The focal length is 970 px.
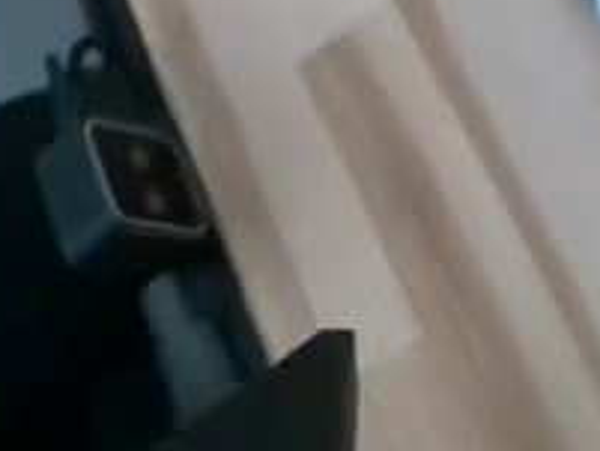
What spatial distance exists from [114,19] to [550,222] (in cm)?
21.0

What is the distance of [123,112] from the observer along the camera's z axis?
1.247ft

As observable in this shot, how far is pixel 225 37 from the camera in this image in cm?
37.6

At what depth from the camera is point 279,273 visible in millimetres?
347

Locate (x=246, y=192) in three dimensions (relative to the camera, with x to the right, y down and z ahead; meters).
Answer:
(-0.018, -0.012, 0.360)

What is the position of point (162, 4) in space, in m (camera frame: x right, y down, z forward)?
(-0.053, -0.089, 0.397)

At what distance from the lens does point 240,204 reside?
36.1cm

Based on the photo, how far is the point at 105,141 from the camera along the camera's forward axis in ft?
1.11

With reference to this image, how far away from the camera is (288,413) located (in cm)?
8.3

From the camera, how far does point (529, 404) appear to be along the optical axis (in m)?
0.29

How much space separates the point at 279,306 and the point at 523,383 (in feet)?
0.31

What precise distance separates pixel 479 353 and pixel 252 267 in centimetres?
9.3

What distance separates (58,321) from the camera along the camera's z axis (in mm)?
494

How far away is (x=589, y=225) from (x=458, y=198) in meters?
0.04

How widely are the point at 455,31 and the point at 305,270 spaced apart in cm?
9.7

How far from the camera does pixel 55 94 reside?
366 mm

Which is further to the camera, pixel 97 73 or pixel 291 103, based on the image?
pixel 97 73

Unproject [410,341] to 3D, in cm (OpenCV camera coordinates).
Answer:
(3.7, 3.8, 31.5)

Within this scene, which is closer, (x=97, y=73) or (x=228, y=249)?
(x=228, y=249)

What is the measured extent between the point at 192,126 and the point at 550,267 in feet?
0.51
